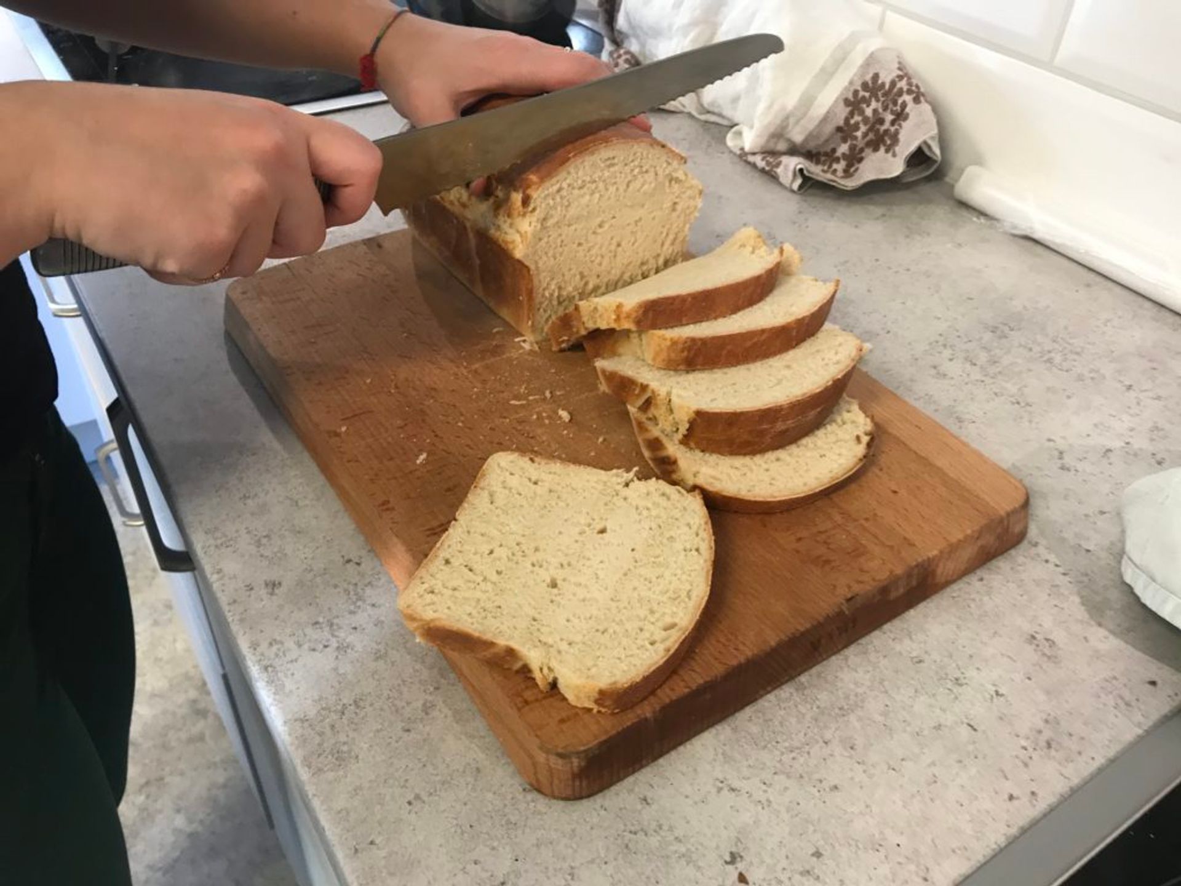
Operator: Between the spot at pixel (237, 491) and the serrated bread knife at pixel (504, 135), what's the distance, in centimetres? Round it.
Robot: 17 cm
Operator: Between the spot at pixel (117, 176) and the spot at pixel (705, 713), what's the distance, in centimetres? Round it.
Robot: 24 cm
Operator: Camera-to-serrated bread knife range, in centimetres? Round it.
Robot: 56 cm
